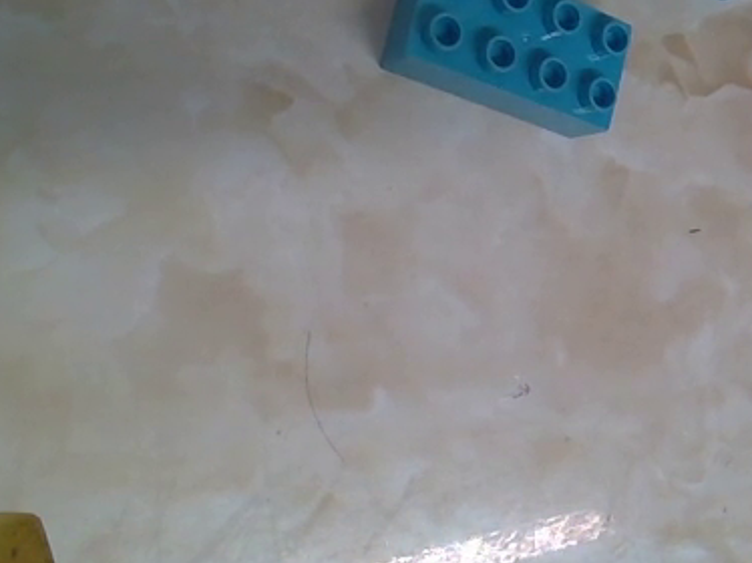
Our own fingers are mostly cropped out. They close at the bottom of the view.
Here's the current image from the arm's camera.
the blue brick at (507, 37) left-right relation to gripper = right
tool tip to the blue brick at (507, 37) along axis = 5.7 inches
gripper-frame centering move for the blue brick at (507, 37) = right by 0.6 inches, then up by 1.4 inches
